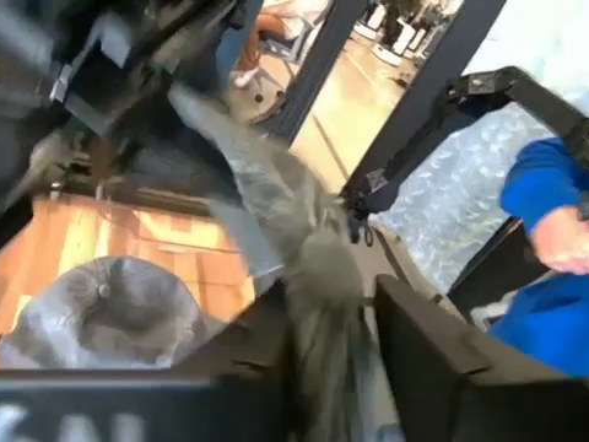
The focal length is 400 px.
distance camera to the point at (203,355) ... 6 centimeters
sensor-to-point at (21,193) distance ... 14 centimeters
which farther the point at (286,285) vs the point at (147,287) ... the point at (147,287)
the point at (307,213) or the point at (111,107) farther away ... the point at (111,107)
